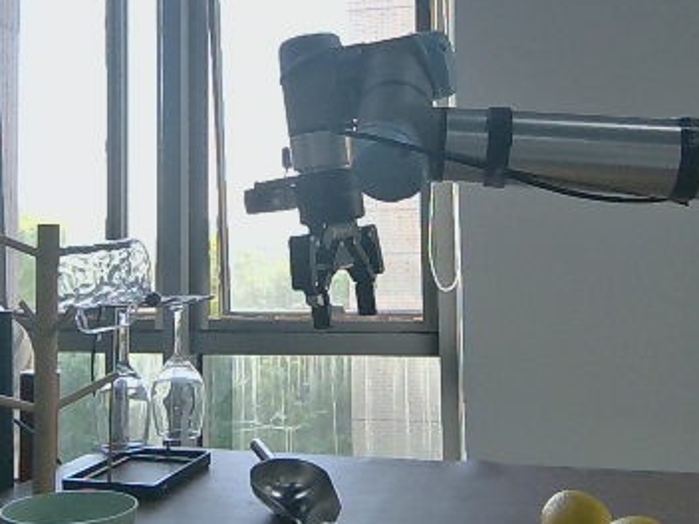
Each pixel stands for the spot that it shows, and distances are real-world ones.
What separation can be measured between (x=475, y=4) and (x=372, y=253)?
1756 millimetres

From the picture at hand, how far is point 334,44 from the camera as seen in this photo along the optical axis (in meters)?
0.85

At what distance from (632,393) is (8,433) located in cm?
170.5

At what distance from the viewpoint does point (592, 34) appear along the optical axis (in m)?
2.45

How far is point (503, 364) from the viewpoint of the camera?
2514 millimetres

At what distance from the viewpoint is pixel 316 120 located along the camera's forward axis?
0.86 m

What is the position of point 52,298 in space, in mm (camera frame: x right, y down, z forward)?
(-322, 41, 987)

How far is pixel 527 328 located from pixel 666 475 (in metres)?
1.18

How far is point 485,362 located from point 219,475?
134.4cm

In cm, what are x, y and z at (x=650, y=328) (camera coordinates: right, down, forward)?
(76.1, 16.5, 245.2)

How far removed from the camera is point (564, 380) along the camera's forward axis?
8.168ft

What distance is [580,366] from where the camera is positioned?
2.48 meters

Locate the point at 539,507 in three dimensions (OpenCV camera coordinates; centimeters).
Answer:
(22.2, 28.9, 114.8)

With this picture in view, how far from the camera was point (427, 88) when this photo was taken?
83.3cm

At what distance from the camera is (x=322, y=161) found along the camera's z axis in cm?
86.7

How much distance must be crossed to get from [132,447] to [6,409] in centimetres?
18.6

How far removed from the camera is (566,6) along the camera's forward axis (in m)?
2.46
